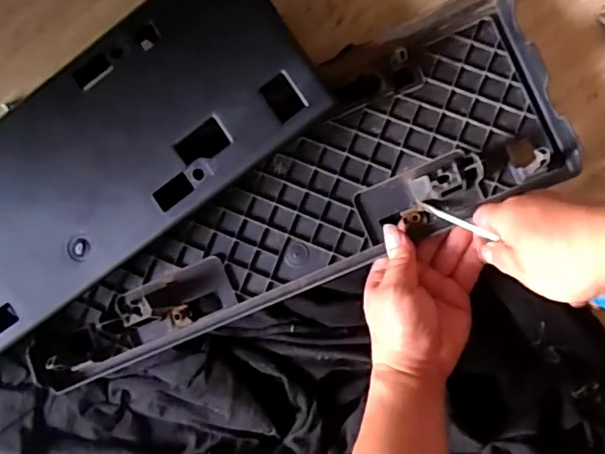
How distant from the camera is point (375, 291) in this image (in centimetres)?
42.3

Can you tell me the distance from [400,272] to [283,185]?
123 millimetres

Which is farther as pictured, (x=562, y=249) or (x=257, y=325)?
(x=257, y=325)

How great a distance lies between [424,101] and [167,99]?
0.201m

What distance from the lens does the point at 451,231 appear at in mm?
439

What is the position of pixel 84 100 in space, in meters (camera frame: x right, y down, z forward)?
(-0.166, -0.096, 0.430)

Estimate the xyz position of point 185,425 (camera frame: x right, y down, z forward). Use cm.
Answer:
(-10.1, 17.2, 47.5)

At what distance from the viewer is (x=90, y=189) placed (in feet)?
1.398

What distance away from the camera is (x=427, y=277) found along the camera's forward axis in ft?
1.438

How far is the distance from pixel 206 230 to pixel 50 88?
0.161 m

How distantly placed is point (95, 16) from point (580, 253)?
0.419 meters

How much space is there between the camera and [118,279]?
46.8cm

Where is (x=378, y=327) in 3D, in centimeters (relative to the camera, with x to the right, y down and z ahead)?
(5.8, 7.7, 41.6)

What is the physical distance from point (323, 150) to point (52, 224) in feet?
0.723

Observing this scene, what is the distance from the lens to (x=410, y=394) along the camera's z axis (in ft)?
1.236

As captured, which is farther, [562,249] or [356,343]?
[356,343]

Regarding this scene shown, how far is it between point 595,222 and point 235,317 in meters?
0.277

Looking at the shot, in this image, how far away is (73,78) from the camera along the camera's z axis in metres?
0.434

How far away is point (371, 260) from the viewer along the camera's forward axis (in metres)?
0.455

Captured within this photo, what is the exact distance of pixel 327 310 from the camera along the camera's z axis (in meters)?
0.457

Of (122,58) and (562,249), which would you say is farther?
(122,58)
